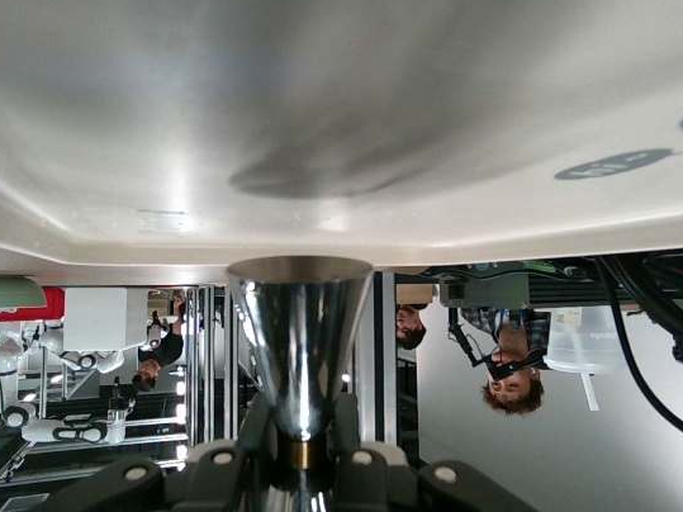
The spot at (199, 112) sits 7.5 cm from the camera.
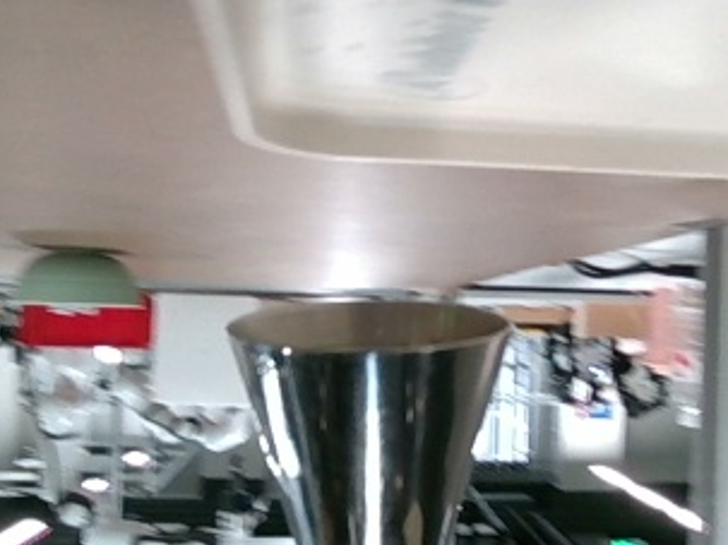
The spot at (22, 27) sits 21.8 cm from the camera.
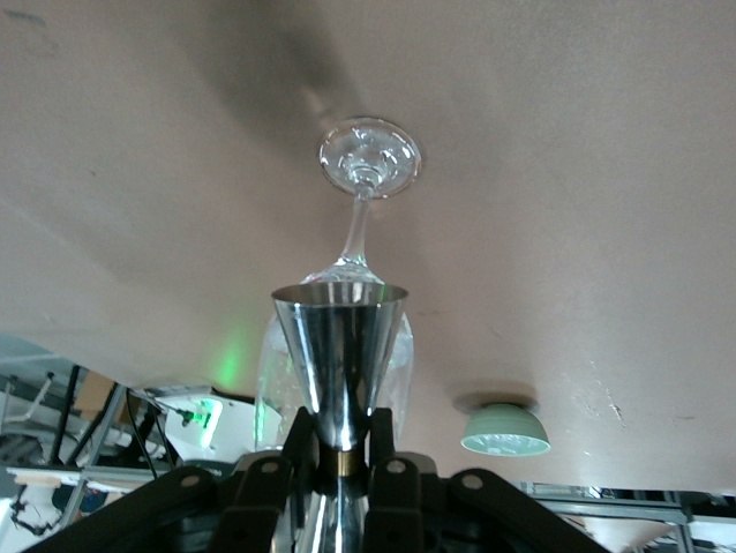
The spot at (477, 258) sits 38.4 cm from the camera.
